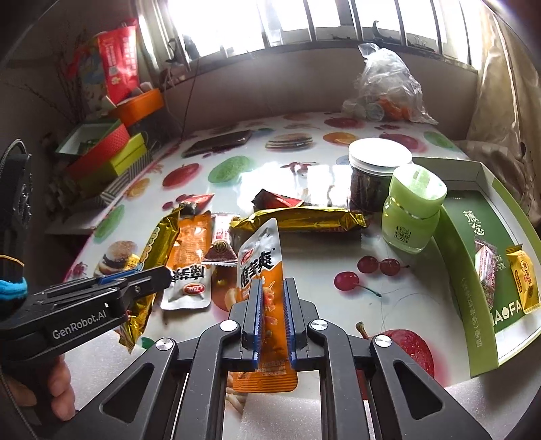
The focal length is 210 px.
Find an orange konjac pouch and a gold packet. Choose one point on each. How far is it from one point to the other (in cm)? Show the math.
Orange konjac pouch: pixel (260, 256), depth ≈ 15.0 cm
Gold packet: pixel (320, 219), depth ≈ 18.9 cm
Difference in the image plane ≈ 6.1 cm
Depth difference = 18.9 − 15.0 = 3.9 cm
Straight-line distance = √(difference in the image plane² + depth difference²) = √(6.1² + 3.9²) = 7.2 cm
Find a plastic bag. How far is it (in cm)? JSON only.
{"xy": [389, 93], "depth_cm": 34.1}
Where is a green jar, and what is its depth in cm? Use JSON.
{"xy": [410, 219], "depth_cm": 13.8}
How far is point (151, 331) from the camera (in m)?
0.16
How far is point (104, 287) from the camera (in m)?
0.09
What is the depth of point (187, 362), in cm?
6.2
